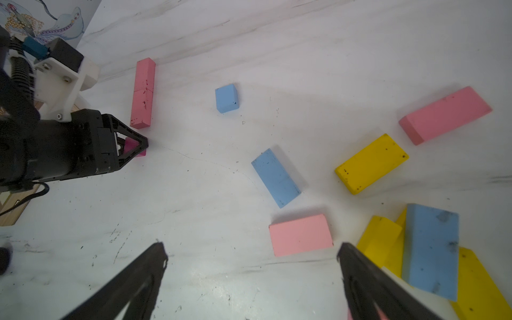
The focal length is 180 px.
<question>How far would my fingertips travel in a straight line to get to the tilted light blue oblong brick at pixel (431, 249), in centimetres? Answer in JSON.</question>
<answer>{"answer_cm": 15.2}</answer>
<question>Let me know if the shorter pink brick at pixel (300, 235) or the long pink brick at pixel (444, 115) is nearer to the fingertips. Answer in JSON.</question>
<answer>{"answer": "shorter pink brick"}</answer>
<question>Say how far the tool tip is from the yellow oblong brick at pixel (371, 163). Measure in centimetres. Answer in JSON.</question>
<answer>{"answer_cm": 15.5}</answer>
